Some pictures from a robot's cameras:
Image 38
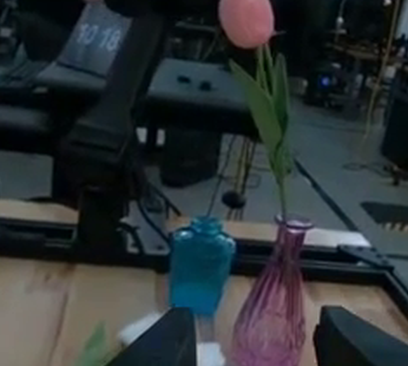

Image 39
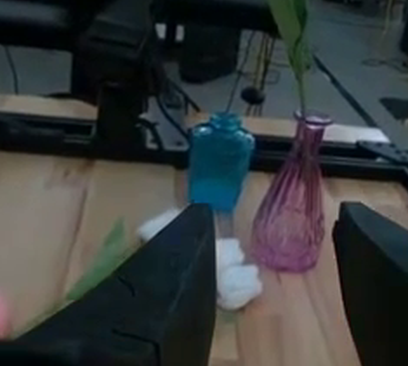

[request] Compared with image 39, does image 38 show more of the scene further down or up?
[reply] Up.
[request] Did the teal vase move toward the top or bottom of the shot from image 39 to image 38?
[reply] Bottom.
